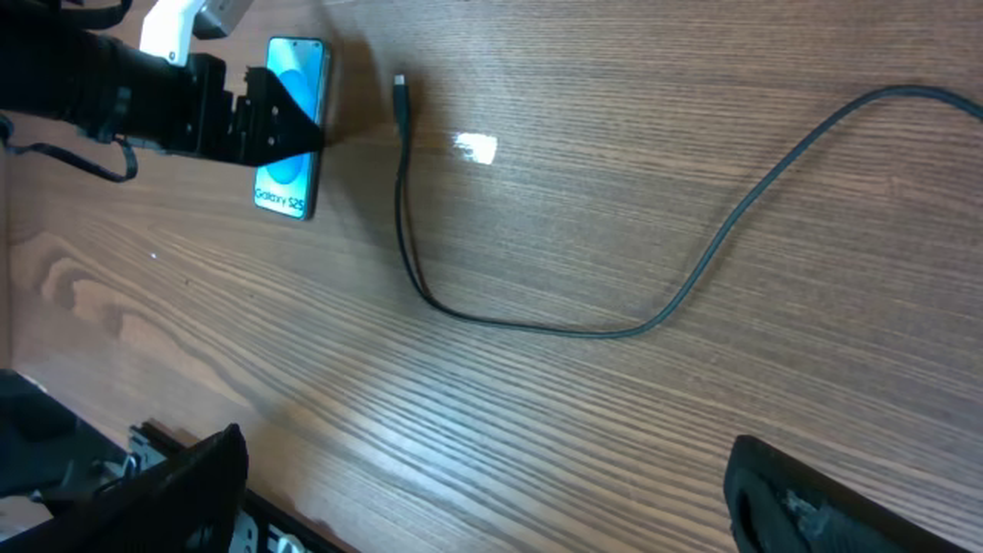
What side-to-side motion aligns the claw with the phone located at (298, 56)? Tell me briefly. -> Maybe 0.154 m to the left.
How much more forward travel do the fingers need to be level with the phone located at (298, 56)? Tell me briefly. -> About 0.364 m along the axis.
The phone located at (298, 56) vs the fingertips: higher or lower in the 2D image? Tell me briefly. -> The phone located at (298, 56) is higher in the 2D image.
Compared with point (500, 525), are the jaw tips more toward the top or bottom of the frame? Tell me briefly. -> The jaw tips are closer to the top edge than point (500, 525).
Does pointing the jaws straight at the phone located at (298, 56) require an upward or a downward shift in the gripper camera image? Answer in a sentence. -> Nudge it up.
